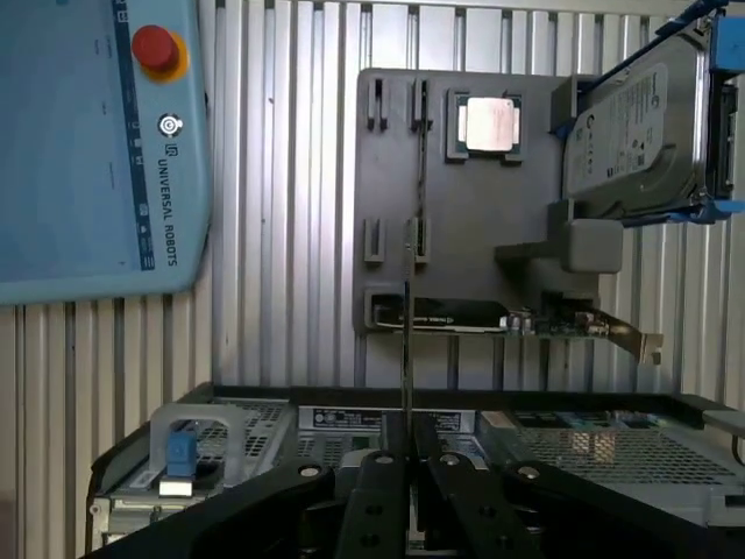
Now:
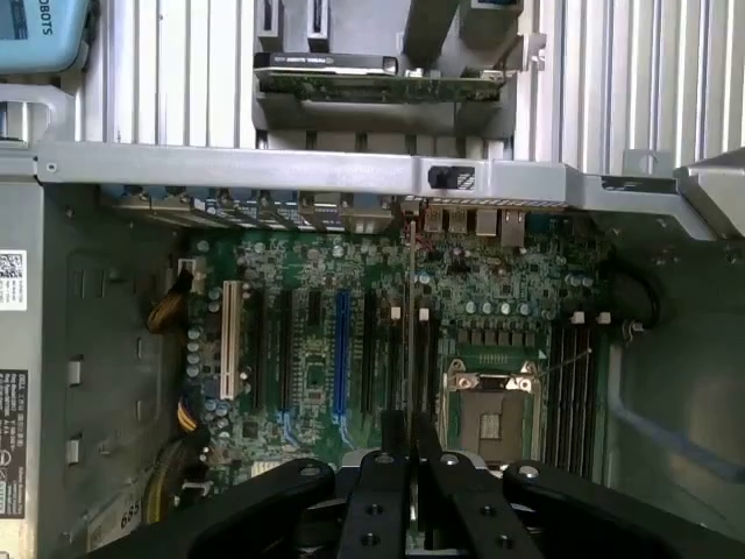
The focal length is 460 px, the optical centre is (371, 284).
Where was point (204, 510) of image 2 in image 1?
on the gripper
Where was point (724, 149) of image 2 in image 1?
out of view
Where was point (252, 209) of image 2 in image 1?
hidden
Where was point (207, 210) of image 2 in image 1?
hidden
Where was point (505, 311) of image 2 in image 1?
hidden
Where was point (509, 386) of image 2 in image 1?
out of view
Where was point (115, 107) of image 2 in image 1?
[224, 314]
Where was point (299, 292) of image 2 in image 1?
hidden
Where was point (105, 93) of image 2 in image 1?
[212, 303]
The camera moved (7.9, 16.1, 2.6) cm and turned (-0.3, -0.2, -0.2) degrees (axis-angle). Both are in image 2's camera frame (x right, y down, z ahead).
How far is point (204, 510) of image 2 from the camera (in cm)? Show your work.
In image 1: it moves with the camera, so can't triangulate
Depth: about 8.3 cm
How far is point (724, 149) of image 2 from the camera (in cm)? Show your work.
In image 1: out of view, so can't triangulate
Depth: about 37.6 cm
